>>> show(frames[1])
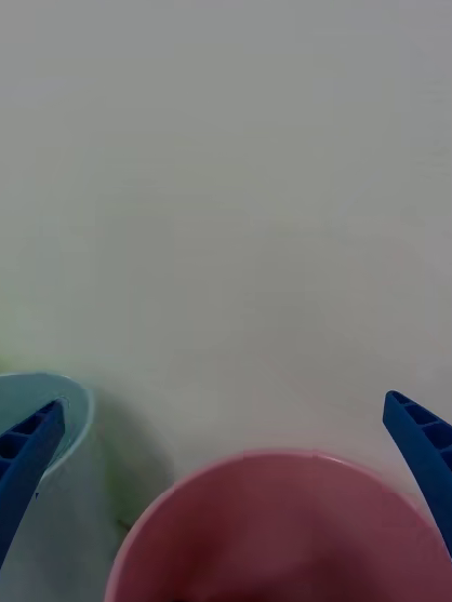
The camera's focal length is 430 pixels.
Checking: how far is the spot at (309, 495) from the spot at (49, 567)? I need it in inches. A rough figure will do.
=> Roughly 7 inches
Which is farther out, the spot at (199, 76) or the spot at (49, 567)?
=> The spot at (49, 567)
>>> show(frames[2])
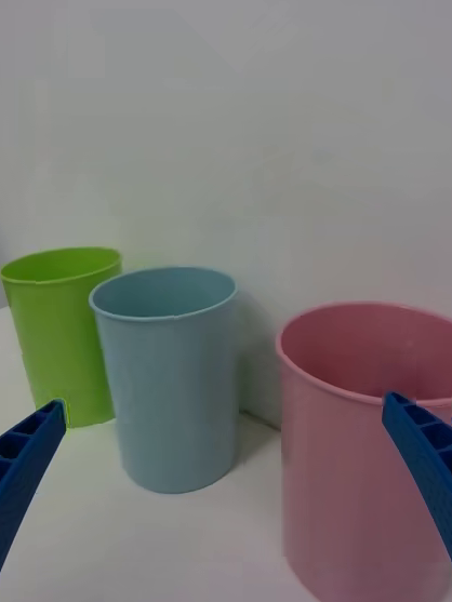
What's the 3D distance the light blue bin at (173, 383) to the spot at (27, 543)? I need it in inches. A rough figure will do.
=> Roughly 9 inches
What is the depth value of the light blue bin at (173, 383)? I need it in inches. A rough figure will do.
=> Roughly 17 inches
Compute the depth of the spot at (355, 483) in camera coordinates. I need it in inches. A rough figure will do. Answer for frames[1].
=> Roughly 10 inches
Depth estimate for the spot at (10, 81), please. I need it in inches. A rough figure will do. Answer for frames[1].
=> Roughly 12 inches
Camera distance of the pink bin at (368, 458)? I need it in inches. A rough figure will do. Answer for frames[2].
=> Roughly 11 inches
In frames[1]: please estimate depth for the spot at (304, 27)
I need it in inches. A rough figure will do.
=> Roughly 8 inches
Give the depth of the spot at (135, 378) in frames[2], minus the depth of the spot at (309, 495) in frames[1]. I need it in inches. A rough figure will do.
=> 7 inches
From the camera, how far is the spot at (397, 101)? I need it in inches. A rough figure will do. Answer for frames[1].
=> Roughly 7 inches
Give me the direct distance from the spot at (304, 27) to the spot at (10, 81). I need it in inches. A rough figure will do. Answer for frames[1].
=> Roughly 9 inches
